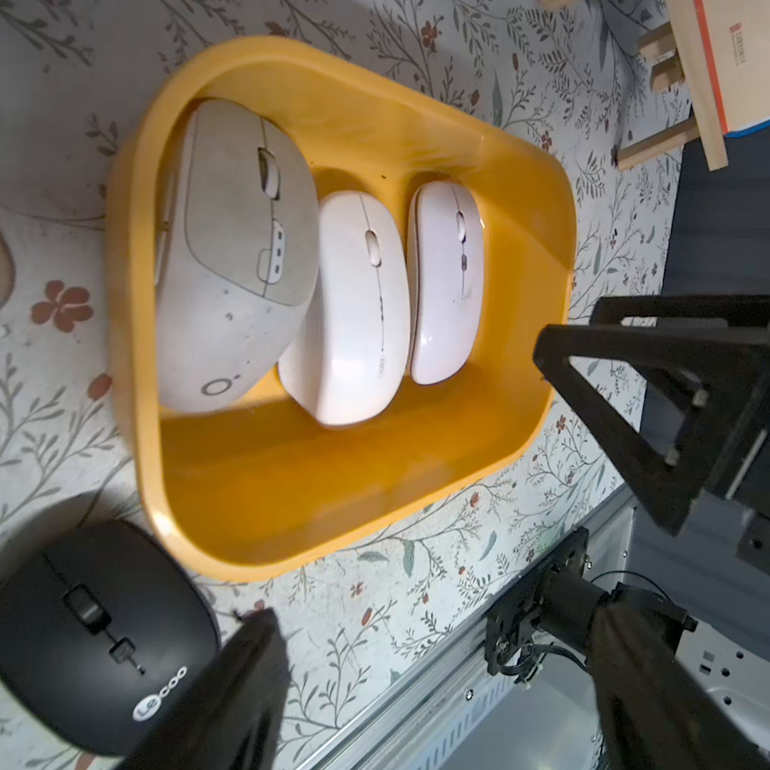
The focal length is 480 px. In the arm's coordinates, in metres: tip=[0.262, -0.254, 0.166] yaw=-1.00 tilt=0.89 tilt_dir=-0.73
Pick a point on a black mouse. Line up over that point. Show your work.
Black mouse: at (96, 626)
Where the gripper would land: (158, 440)
Gap right in the picture ≈ -0.030 m
Gap up in the picture ≈ -0.053 m
Picture right, in the arm's axes = (cos(yaw), sin(yaw)) = (cos(-1.00), sin(-1.00)) = (0.540, -0.841)
Picture up, in the arm's axes = (-sin(yaw), cos(yaw)) = (0.841, 0.540)
Move = gap right × picture right + gap up × picture up = -0.030 × (0.540, -0.841) + (-0.053) × (0.841, 0.540) = (-0.061, -0.003) m
Goal = tip + move = (0.262, -0.254) + (-0.061, -0.003) = (0.201, -0.257) m
Length of the move = √((-0.061)² + (-0.003)²) = 0.061 m
Already lined up (within 0.02 m)? 0.061 ≥ 0.02, so no
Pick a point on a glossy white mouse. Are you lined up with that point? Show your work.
Glossy white mouse: at (344, 362)
Where the gripper would land: (158, 440)
Gap right in the picture ≈ 0.072 m
Gap up in the picture ≈ 0.017 m
Picture right, in the arm's axes = (cos(yaw), sin(yaw)) = (cos(-1.00), sin(-1.00)) = (0.540, -0.841)
Picture up, in the arm's axes = (-sin(yaw), cos(yaw)) = (0.841, 0.540)
Move = gap right × picture right + gap up × picture up = 0.072 × (0.540, -0.841) + 0.017 × (0.841, 0.540) = (0.053, -0.051) m
Goal = tip + move = (0.262, -0.254) + (0.053, -0.051) = (0.315, -0.305) m
Length of the move = √(0.053² + (-0.051)²) = 0.074 m
Lined up (within 0.02 m)? 0.074 ≥ 0.02, so no
